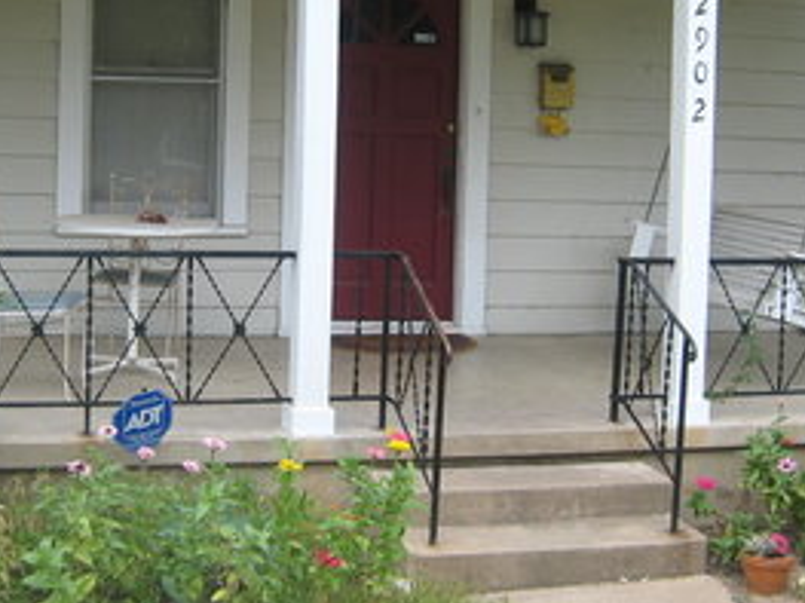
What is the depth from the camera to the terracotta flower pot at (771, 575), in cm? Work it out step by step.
Opposite edges: (738, 569), (797, 569)
Real size across the line of sight: about 21.2 cm
Apparent size = 797 - 738 = 59 px
Focal length: about 1490 px
Distance from the camera = focal length * real size / apparent size = 1490 * 21.2 / 59 = 535.4 cm
